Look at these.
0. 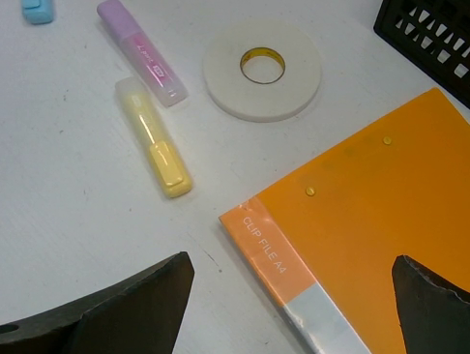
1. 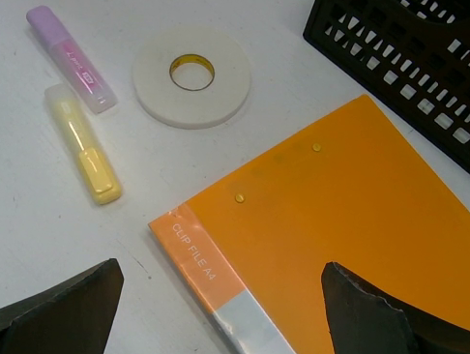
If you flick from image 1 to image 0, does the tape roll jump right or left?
right
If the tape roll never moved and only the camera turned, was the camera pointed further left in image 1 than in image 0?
no
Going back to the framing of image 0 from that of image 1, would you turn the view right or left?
left
